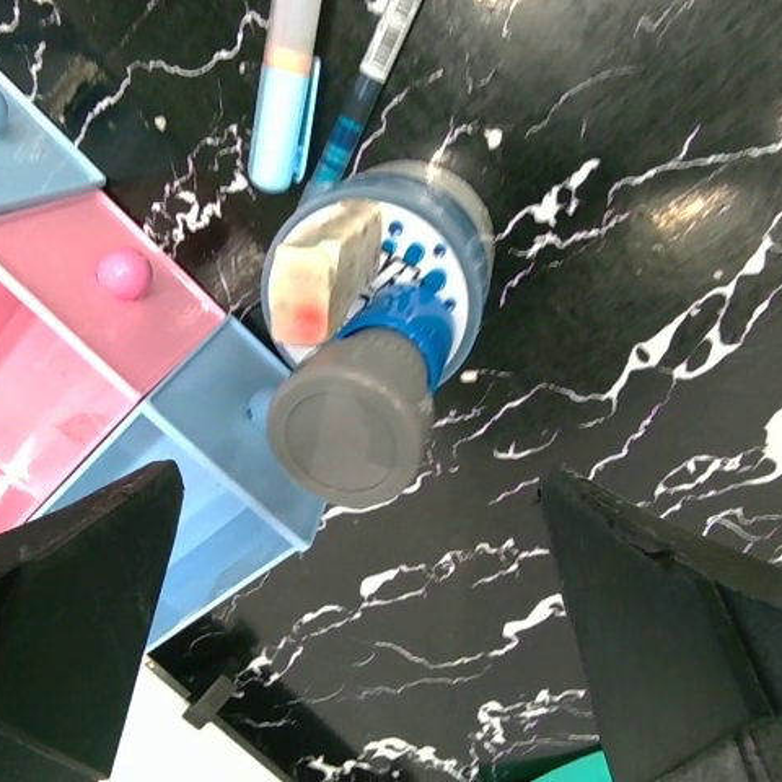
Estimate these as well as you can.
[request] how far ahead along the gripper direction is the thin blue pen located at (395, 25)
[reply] Approximately 14.2 centimeters.
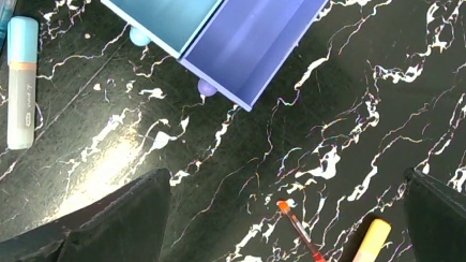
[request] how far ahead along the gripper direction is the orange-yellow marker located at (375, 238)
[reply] Approximately 13.2 centimeters.
